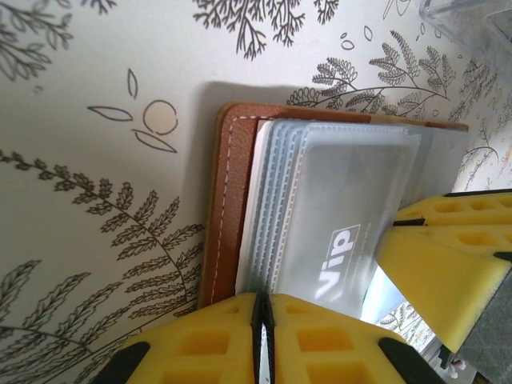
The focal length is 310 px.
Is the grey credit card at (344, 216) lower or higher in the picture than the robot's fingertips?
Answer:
higher
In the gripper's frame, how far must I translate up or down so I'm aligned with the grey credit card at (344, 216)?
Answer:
21 mm up
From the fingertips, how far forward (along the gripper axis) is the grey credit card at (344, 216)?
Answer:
about 17 mm
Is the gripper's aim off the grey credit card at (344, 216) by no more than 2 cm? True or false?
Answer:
false
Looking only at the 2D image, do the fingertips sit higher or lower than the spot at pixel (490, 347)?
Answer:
higher
